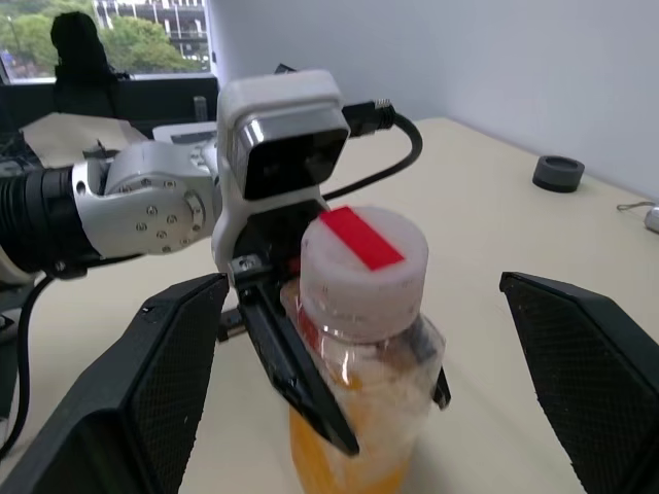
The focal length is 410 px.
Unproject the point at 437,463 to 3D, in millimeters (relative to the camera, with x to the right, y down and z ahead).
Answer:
(71, 135, 251)

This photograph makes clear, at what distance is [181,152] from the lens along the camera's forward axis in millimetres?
249

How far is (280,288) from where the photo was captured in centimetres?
17.1

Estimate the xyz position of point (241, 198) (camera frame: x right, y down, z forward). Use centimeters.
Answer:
(-3.8, -2.3, 18.8)

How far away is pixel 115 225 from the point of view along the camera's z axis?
0.24 metres

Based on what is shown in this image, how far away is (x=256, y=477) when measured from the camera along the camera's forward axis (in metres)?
0.24

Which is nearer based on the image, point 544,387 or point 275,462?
point 544,387

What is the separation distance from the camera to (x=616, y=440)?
6.4 cm

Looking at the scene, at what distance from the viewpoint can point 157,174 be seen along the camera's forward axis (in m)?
0.23

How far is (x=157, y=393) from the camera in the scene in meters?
0.06

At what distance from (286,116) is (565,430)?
13.0cm

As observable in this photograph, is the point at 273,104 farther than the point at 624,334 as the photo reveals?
Yes

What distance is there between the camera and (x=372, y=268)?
120 millimetres

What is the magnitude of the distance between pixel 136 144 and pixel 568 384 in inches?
9.85

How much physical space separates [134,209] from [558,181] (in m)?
0.62

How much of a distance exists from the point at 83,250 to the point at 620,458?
26.5 cm

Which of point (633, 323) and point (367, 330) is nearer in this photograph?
point (633, 323)

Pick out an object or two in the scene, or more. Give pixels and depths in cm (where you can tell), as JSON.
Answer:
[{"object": "white cap", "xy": [361, 256], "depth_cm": 12.3}, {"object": "small clear plastic bottle", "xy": [359, 361]}]
